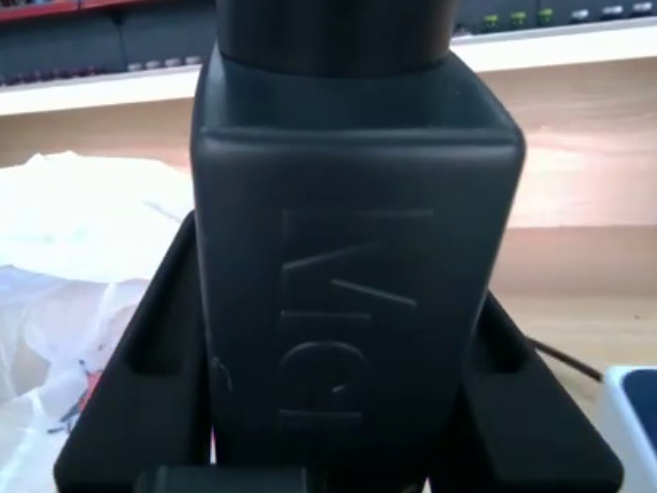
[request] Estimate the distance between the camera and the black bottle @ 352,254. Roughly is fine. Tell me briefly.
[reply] Looks like 61 mm.
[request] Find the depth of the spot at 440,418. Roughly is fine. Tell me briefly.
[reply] I'd estimate 79 mm.
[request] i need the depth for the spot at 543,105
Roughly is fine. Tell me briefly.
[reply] That's 439 mm.
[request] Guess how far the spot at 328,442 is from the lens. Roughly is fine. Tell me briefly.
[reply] About 80 mm.
